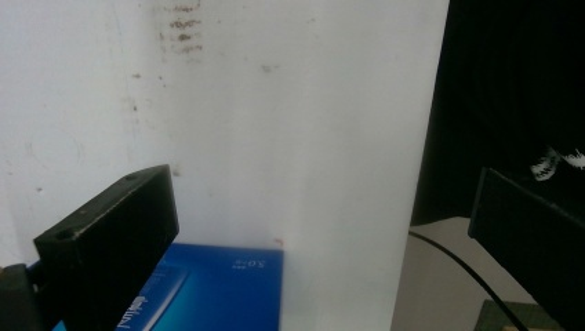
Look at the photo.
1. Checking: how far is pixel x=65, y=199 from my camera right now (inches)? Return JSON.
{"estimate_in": 12.9}
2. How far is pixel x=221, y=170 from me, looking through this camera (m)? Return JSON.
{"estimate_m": 0.315}
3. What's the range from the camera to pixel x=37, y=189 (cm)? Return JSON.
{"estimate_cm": 32.3}
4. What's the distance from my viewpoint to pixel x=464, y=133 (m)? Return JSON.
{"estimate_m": 0.370}
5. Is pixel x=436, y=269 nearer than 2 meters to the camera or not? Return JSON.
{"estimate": true}
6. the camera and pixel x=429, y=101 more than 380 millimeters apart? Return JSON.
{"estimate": false}
